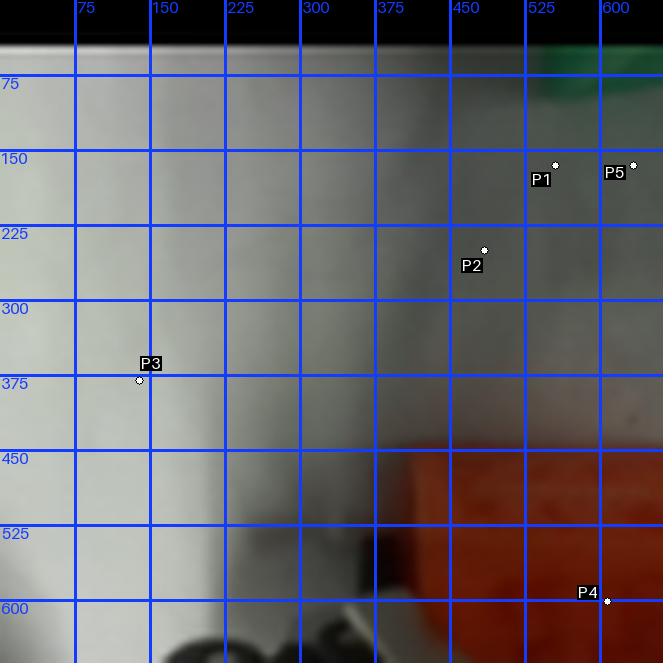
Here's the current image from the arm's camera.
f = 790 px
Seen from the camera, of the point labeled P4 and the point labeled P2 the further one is the point labeled P2.
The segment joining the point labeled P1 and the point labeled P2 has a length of 0.8 inches.
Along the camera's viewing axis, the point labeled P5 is 5.7 inches out.
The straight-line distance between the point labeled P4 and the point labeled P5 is 3.2 inches.
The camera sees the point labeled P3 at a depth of 6.0 inches.
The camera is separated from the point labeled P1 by 5.7 inches.
